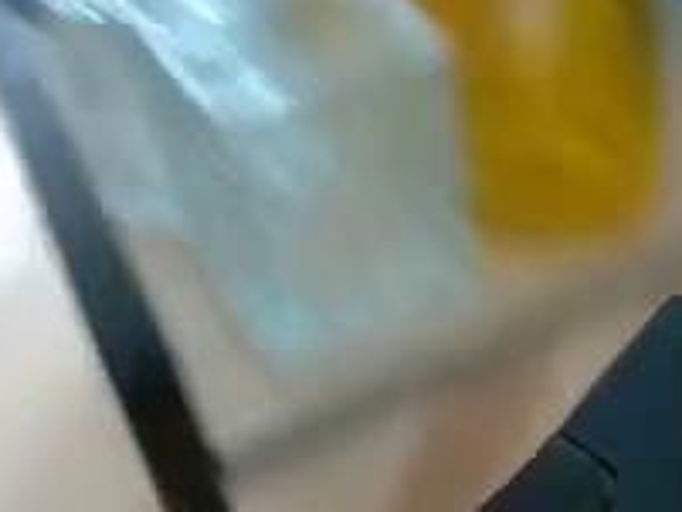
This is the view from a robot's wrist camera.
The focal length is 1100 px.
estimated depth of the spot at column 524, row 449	40.9 cm
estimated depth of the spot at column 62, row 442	44.5 cm
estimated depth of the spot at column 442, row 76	22.6 cm
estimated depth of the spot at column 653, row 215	27.4 cm
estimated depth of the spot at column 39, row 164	26.4 cm
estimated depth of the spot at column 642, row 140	25.9 cm
